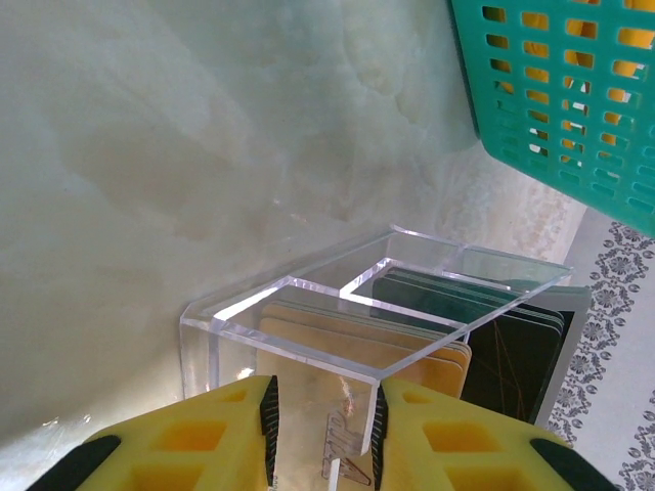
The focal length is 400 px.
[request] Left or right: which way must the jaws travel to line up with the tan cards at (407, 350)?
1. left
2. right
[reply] 2
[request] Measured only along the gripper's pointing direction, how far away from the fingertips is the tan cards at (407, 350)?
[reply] 0.7cm
